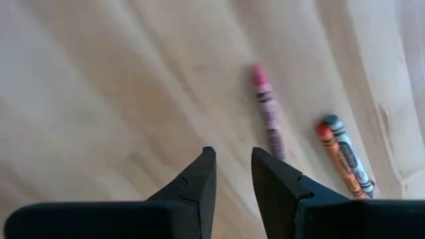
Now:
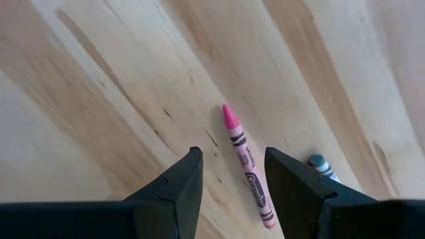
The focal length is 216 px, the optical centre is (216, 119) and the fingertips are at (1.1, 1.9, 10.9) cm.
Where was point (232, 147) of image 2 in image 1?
[257, 103]
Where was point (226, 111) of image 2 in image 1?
[256, 70]
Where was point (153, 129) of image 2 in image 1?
[184, 85]
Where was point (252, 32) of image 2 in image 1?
out of view
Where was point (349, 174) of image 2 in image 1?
[356, 133]
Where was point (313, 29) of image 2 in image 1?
out of view
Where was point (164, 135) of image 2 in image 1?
[194, 92]
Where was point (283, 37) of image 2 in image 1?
out of view
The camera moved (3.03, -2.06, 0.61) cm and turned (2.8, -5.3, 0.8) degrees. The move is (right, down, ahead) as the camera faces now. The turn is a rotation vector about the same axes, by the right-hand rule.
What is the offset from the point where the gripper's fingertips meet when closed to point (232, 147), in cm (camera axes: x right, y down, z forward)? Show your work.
Same point in image 1: (257, 103)
Lens distortion: small
With the camera's turn undone = (257, 103) rotated by (-2.8, 5.3, -0.8) degrees = (278, 113)
Parallax in x = 278 − 232 = 46 px
Pixels from centre = 278 − 216 = 62 px
Depth = (focal length × move right − pixels from centre × move ahead) / parallax = (216 × 3.03 − 62 × 0.61) / 46 = (654.48 − 37.82) / 46 = 616.66 / 46 = 13.4 cm
Right of the camera = (x − centre x) × depth / focal length = (232 − 216) × 13.4 / 216 = 1.0 cm
Down from the camera = (y − centre y) × depth / focal length = (147 − 119) × 13.4 / 216 = 1.7 cm
Offset = (right, down, depth) − fingertips = (1.0, 1.7, 13.4) − (1.1, 1.9, 10.9) = (-0.1, -0.2, 2.5) cm
Between the fingers? no
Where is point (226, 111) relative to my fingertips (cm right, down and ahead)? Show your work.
Same point in image 1: (256, 70)
Lens distortion: small
With the camera's turn undone = (256, 70) rotated by (-2.8, 5.3, -0.8) degrees = (276, 79)
Parallax in x = 276 − 226 = 50 px
Pixels from centre = 276 − 216 = 60 px
Depth = (focal length × move right − pixels from centre × move ahead) / parallax = (216 × 3.03 − 60 × 0.61) / 50 = (654.48 − 36.6) / 50 = 617.88 / 50 = 12.4 cm
Right of the camera = (x − centre x) × depth / focal length = (226 − 216) × 12.4 / 216 = 0.6 cm
Down from the camera = (y − centre y) × depth / focal length = (111 − 119) × 12.4 / 216 = -0.5 cm
Offset = (right, down, depth) − fingertips = (0.6, -0.5, 12.4) − (1.1, 1.9, 10.9) = (-0.5, -2.4, 1.5) cm
Between the fingers? no
